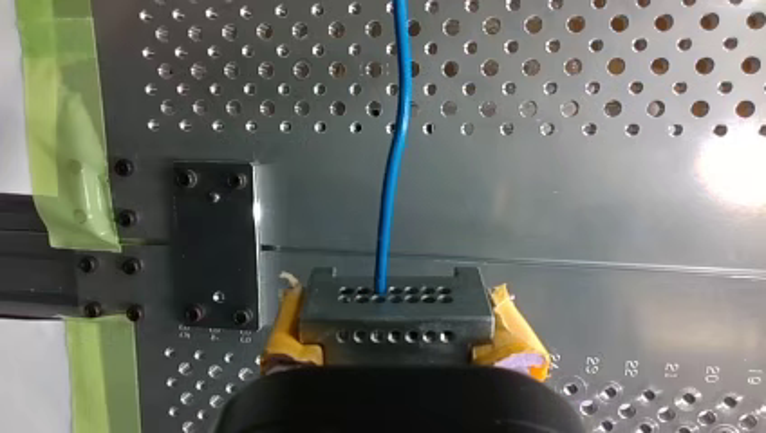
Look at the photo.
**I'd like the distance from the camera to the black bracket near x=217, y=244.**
31.8 centimeters

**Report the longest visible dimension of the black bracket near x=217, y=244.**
9.8 centimeters

